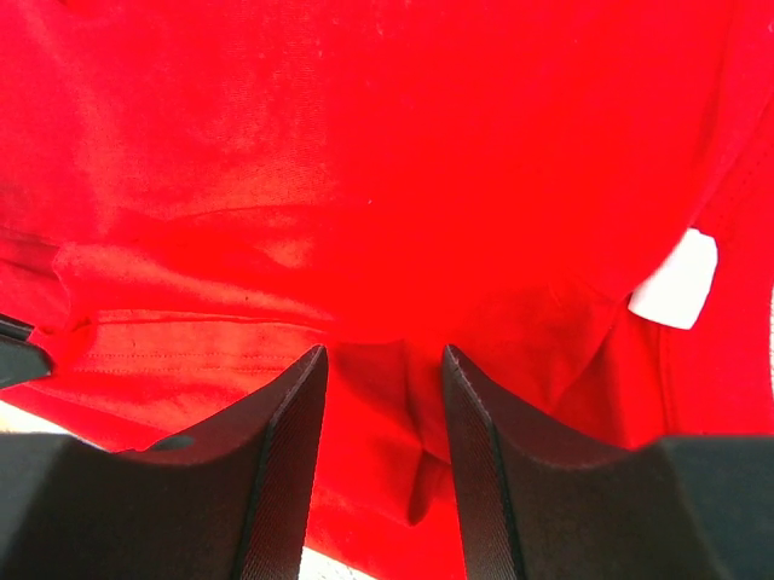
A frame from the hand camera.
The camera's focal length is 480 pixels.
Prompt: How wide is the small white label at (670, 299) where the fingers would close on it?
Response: I'd put it at 1.4 cm.

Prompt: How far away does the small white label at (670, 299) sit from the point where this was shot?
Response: 12.7 cm from the camera.

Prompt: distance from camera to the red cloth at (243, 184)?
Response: The camera is 17.6 cm from the red cloth at (243, 184).

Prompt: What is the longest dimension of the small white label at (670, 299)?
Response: Somewhere around 2.5 cm.

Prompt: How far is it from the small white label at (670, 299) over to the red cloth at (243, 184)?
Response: They're about 14.5 cm apart.

